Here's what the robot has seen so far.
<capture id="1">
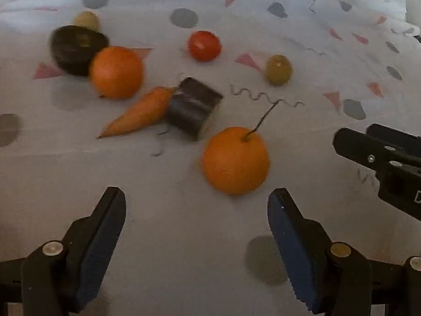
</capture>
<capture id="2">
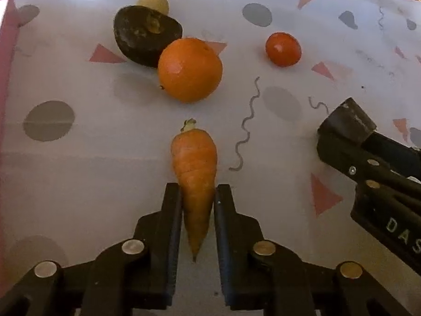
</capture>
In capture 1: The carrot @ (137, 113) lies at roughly 18.6cm from the camera.
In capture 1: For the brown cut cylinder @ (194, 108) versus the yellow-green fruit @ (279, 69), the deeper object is the yellow-green fruit.
